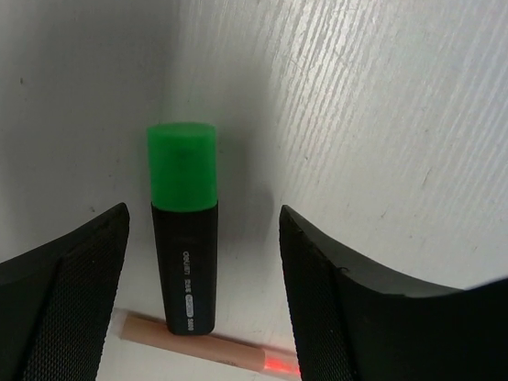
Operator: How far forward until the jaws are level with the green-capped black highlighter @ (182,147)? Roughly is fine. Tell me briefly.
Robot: Around 1 cm to go.
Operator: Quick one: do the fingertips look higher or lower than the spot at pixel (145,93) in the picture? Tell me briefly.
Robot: The fingertips are lower in the picture.
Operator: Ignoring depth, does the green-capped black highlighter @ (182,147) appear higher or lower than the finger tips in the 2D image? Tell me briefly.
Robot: In the 2D image, the green-capped black highlighter @ (182,147) appears higher than the finger tips.
